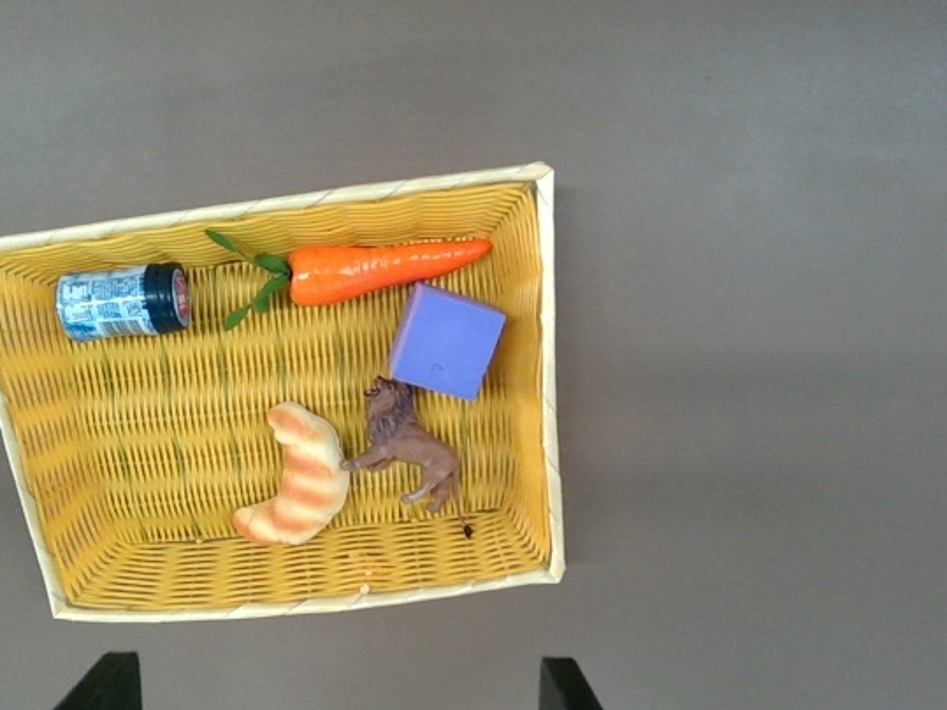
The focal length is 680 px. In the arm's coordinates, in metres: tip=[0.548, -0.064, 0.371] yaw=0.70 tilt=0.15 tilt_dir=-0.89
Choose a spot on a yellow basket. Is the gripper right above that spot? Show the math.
Yellow basket: pixel (0, 387)
Where the gripper would land: (374, 382)
Gap right in the image: about -0.254 m
Gap up in the image: about 0.006 m
Image right, in the arm's axes = (cos(yaw), sin(yaw)) = (cos(0.70), sin(0.70)) = (0.765, 0.644)
Image up, in the arm's axes = (-sin(yaw), cos(yaw)) = (-0.644, 0.765)
Move = gap right * image right + gap up * image up = -0.254 * (0.765, 0.644) + 0.006 * (-0.644, 0.765) = (-0.198, -0.159) m
New position = tip + move = (0.548, -0.064) + (-0.198, -0.159) = (0.350, -0.223) m
Length of the move = sqrt((-0.198)^2 + (-0.159)^2) = 0.254 m
Lined up (within 0.02 m)? 0.254 >= 0.02, so no
